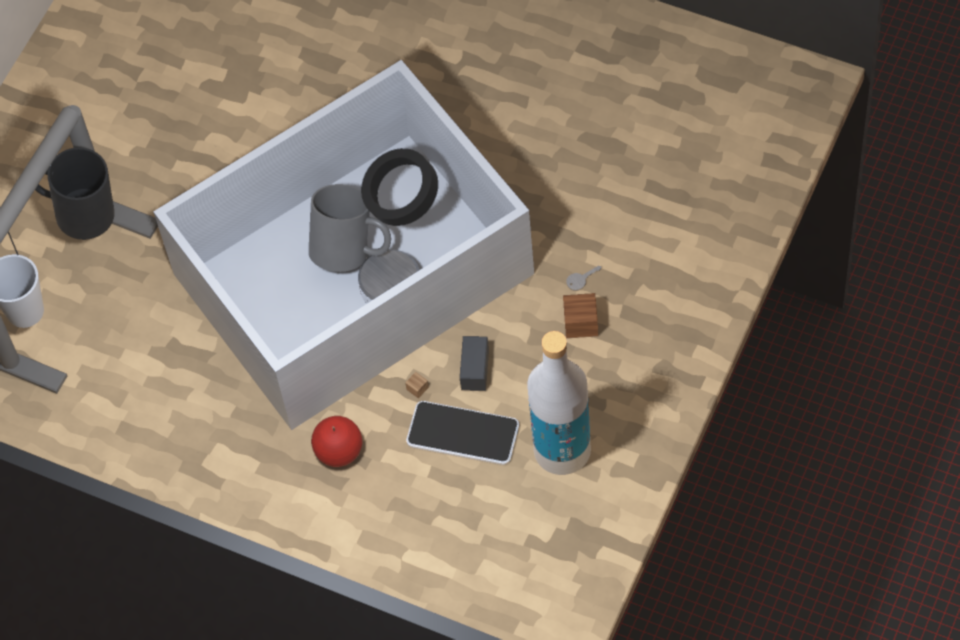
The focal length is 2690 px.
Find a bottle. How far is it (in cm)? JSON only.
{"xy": [559, 409], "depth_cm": 338.5}
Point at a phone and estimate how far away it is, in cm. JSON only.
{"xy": [463, 432], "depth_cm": 358.0}
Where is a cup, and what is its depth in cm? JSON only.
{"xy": [20, 291], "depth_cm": 363.1}
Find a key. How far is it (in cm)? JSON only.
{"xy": [579, 279], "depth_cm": 368.6}
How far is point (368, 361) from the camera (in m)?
3.593
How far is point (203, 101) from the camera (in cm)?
386.8
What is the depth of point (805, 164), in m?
3.757
